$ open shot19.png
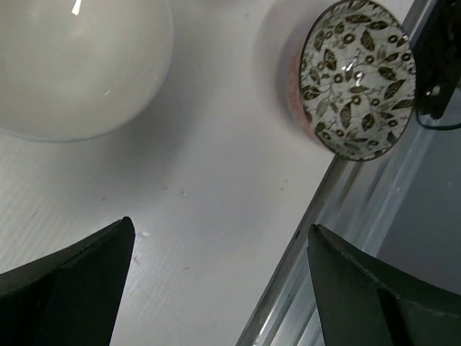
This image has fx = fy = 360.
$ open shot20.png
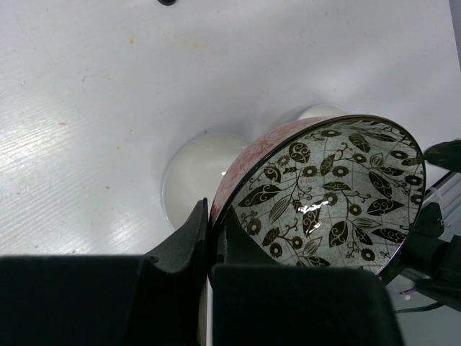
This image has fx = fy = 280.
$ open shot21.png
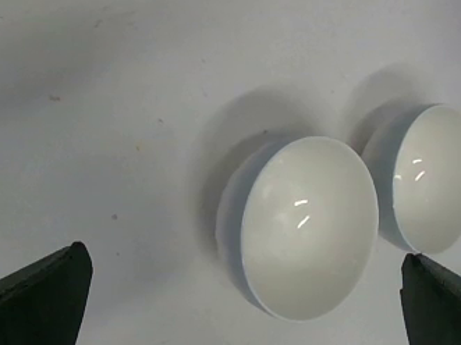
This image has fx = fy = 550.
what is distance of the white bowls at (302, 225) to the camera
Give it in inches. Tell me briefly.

I'd say 15.3 in.

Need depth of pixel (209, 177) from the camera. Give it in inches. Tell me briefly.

That's 14.2 in.

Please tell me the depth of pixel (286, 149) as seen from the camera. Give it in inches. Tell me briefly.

Somewhere near 12.5 in.

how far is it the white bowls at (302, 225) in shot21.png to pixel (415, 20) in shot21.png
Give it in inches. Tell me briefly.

Just about 8.7 in.

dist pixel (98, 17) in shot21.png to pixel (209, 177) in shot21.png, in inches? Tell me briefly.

About 4.7 in, straight-line.

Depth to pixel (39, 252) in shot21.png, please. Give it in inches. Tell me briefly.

Roughly 11.9 in from the viewpoint.

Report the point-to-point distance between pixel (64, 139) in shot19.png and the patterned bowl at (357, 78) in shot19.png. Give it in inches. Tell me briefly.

approx 9.7 in

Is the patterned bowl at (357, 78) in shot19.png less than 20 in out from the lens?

yes

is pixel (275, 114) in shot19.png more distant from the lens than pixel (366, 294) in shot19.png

yes

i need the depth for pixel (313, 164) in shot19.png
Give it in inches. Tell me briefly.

I'd say 12.5 in.

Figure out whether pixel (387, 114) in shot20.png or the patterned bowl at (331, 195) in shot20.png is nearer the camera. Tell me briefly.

Closer: the patterned bowl at (331, 195) in shot20.png

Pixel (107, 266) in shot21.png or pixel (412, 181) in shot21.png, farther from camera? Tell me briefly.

It would be pixel (412, 181) in shot21.png.

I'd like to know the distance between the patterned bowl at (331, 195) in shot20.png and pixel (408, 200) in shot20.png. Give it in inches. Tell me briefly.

It comes to 1.7 in.

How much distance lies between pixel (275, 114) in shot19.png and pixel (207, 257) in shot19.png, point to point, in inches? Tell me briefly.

Estimated: 5.1 in.

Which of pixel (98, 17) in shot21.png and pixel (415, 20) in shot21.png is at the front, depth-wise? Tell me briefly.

pixel (98, 17) in shot21.png

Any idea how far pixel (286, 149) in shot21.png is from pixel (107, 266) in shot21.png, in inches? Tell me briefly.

Looks like 4.9 in.

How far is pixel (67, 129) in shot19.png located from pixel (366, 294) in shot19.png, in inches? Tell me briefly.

Approximately 6.2 in.

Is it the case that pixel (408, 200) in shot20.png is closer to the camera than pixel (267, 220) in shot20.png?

yes

